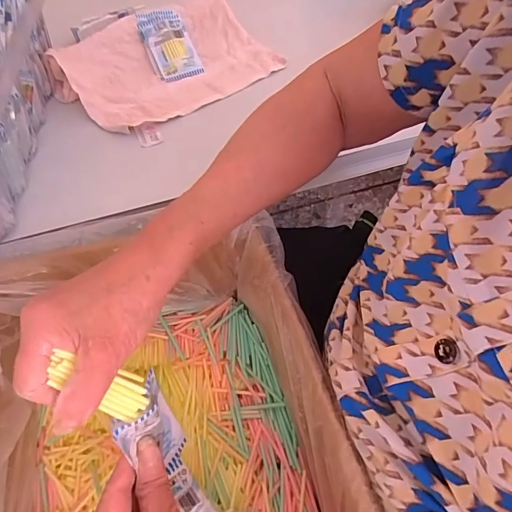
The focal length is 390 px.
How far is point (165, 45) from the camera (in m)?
0.614
